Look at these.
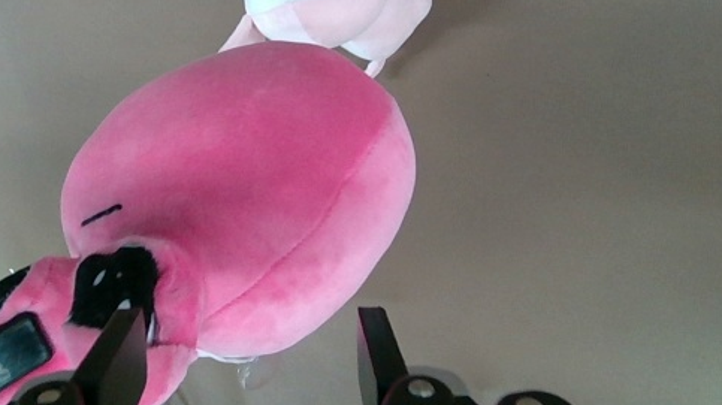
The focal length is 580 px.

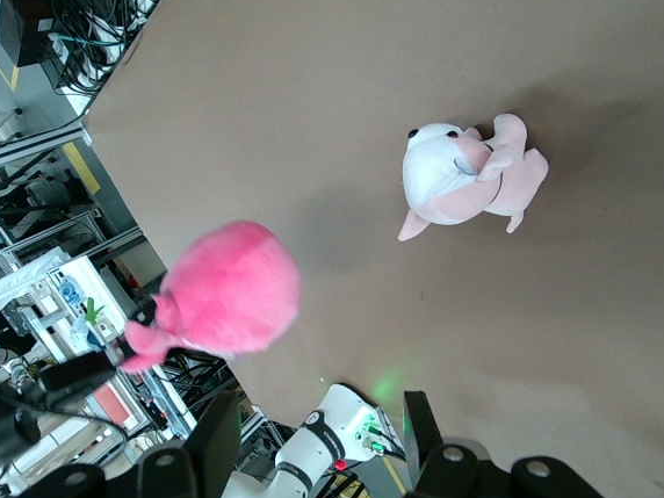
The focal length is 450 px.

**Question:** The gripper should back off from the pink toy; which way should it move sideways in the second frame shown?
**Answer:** left

